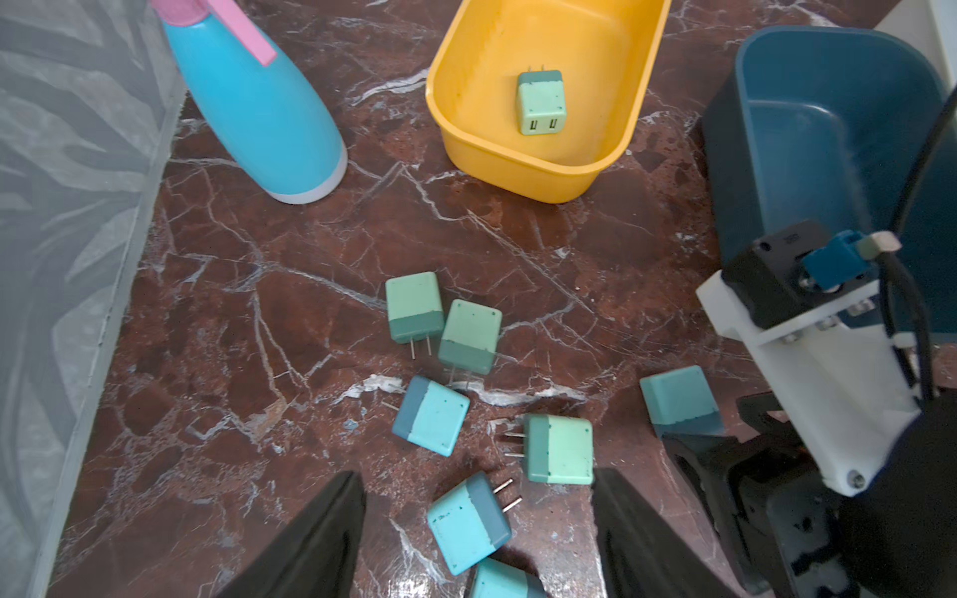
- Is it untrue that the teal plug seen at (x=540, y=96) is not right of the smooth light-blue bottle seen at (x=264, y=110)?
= yes
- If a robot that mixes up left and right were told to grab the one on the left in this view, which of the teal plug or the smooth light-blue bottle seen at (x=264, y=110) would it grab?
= the teal plug
